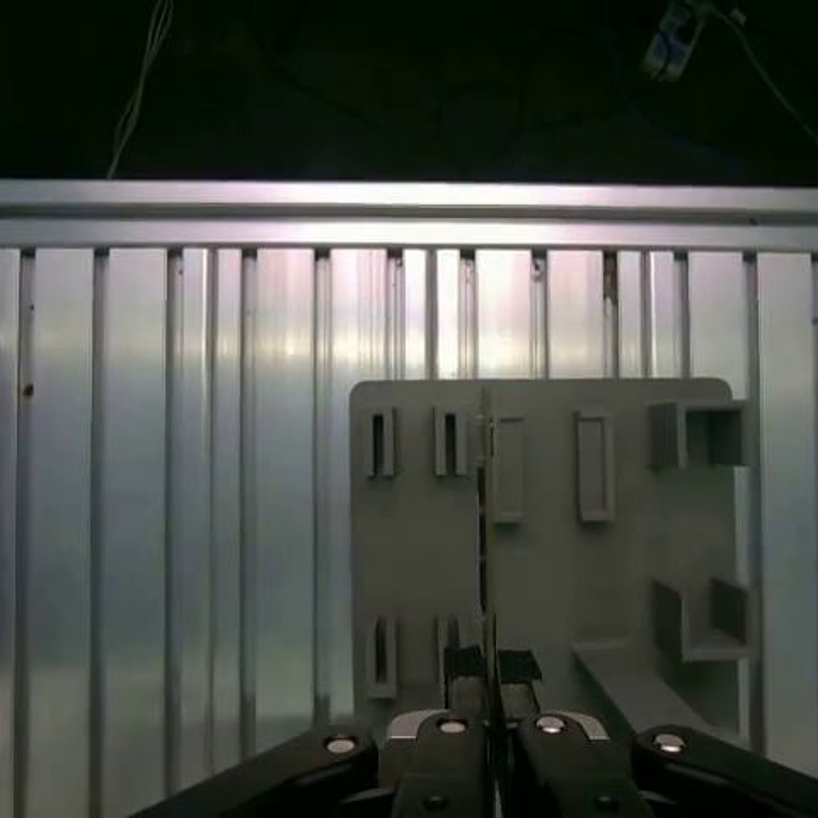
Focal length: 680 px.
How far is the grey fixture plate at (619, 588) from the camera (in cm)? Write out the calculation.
True span ≈ 20.4 cm
Edge pixels: (353, 559), (735, 556)
Span in the image = √((735 − 353)² + (559 − 556)²) = 382 px
Depth = focal length × true span / span in the image = 680 × 20.4 / 382 = 36.3 cm
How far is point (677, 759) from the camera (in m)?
0.11
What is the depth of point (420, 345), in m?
0.37
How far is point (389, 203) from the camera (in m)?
0.37
